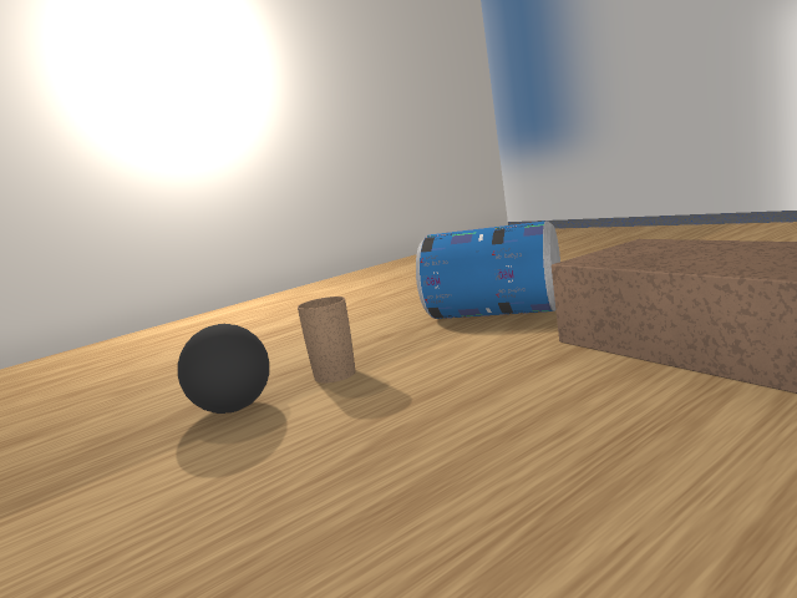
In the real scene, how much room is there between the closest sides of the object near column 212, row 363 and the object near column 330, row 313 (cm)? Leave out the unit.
2.9

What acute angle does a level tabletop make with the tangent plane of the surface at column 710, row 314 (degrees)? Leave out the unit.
90

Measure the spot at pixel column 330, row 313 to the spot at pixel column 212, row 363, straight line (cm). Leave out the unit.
8.4

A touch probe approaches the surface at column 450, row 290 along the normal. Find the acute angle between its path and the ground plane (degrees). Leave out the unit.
9

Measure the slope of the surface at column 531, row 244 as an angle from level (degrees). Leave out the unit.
50

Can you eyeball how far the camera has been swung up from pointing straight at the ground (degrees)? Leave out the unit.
78

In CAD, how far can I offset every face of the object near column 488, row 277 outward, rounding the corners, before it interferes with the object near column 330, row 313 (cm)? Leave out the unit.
9.2

